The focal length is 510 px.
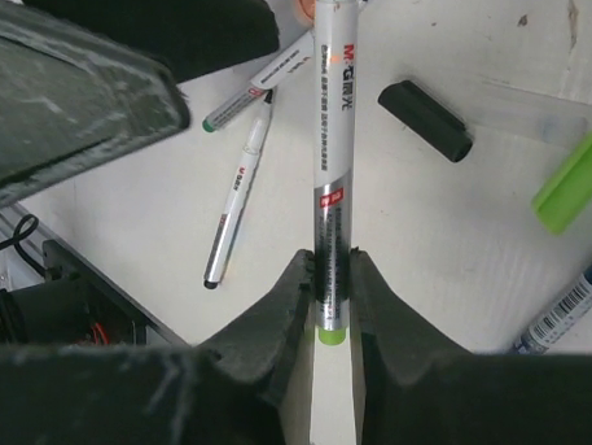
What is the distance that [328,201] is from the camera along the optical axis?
12.9 centimetres

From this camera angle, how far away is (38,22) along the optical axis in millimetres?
88

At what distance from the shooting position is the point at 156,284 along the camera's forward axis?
15.51 inches

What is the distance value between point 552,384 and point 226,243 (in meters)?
0.279

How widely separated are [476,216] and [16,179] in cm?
15.2

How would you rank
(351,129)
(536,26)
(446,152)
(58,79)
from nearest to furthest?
(58,79)
(351,129)
(536,26)
(446,152)

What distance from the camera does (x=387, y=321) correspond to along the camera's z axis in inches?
3.57

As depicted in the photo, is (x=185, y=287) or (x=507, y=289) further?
(x=185, y=287)

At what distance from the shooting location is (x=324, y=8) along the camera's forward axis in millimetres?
108

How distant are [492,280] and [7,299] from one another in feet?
1.337

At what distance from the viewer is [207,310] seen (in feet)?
1.135

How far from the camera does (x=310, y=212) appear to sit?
0.256m

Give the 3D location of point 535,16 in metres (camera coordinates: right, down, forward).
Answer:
(0.080, -0.069, 0.159)

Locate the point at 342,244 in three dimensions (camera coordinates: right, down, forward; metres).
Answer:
(0.013, 0.006, 0.136)

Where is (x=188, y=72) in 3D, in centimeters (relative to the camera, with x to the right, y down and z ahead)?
(-3.4, -4.9, 16.4)

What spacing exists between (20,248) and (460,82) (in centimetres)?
50.9

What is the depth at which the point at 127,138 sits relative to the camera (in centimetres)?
9.5

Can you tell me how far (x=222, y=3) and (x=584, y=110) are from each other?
118 mm

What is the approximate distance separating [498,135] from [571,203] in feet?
0.120

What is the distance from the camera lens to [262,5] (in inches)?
5.90

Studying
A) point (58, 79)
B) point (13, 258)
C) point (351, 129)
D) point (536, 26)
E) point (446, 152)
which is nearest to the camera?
point (58, 79)

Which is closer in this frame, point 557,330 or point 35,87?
point 35,87

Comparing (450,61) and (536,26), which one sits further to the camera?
(450,61)
